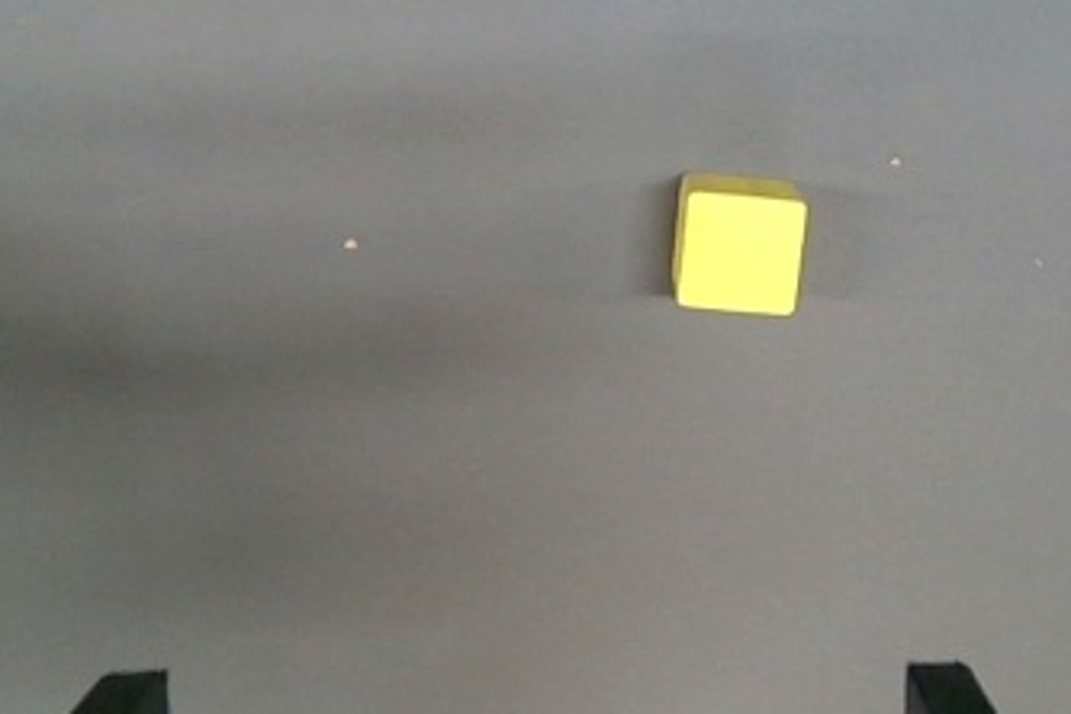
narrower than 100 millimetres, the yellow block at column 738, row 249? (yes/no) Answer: Yes.
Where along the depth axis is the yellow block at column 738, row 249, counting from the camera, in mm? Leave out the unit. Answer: 518
